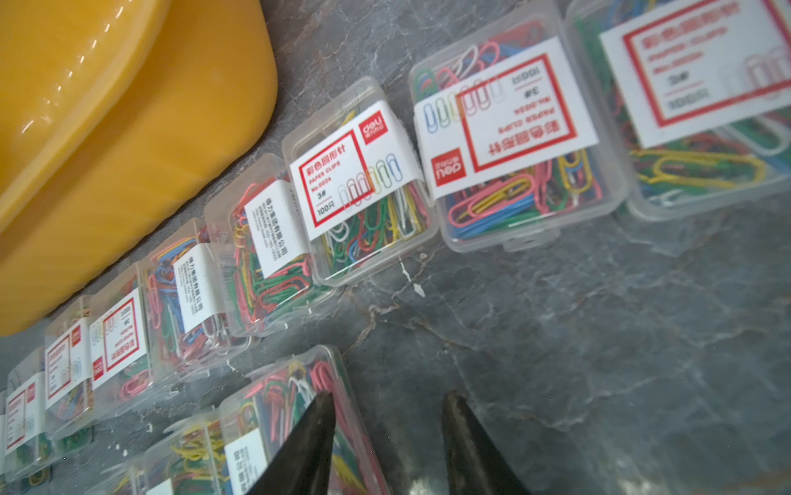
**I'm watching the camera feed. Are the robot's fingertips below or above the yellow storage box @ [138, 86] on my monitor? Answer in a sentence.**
The robot's fingertips appear below the yellow storage box @ [138, 86] in the photo.

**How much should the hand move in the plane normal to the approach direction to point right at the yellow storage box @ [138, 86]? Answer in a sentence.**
To line the gripper up with the yellow storage box @ [138, 86] in its own frame, it should move 9.3 centimeters to the left and 9.1 centimeters up.

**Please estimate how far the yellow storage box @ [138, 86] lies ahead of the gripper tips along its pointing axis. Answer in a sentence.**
To be level with the yellow storage box @ [138, 86], the gripper must still advance 5.2 centimeters.

